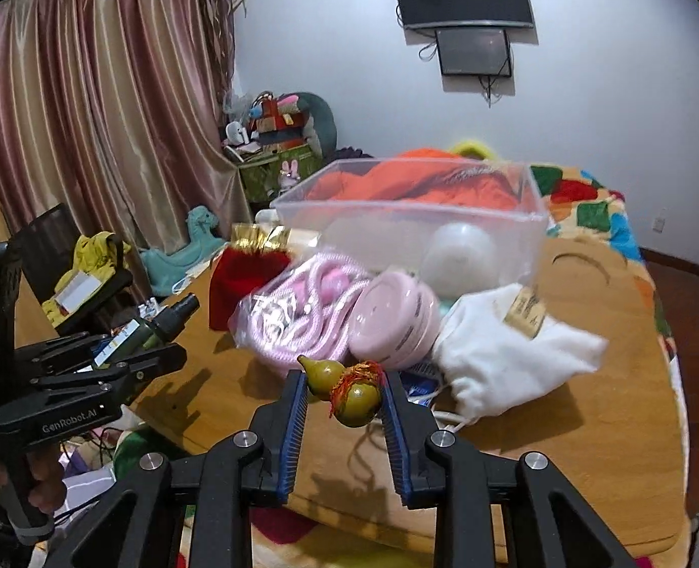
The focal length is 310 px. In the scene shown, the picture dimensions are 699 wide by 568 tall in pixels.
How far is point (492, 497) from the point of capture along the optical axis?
0.059 meters

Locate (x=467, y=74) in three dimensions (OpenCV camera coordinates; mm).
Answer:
(648, -1149, 1336)

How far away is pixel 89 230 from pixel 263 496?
6.148 ft

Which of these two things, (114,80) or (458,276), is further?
(114,80)

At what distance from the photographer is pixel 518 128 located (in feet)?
4.665

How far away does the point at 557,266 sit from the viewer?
10.91 inches

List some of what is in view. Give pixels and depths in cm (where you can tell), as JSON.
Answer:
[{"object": "white cloth bag", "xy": [507, 352], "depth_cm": 15.0}, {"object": "clear plastic box", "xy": [411, 210]}, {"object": "small olive gourd charm", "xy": [353, 402], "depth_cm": 10.7}]

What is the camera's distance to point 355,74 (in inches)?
64.86

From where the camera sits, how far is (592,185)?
0.690 m

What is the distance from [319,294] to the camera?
23.3cm

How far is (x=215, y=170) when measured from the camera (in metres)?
1.842

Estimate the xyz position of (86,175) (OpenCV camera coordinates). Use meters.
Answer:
(-1.402, -0.620, 1.163)

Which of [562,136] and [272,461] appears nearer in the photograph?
[272,461]

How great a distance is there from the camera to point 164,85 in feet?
4.570

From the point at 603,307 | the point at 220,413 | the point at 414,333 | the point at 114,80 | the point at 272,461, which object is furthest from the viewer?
the point at 114,80

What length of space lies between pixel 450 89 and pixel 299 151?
0.993 m

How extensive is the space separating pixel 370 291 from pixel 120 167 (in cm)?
187.1

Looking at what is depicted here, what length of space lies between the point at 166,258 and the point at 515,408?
1.910 m
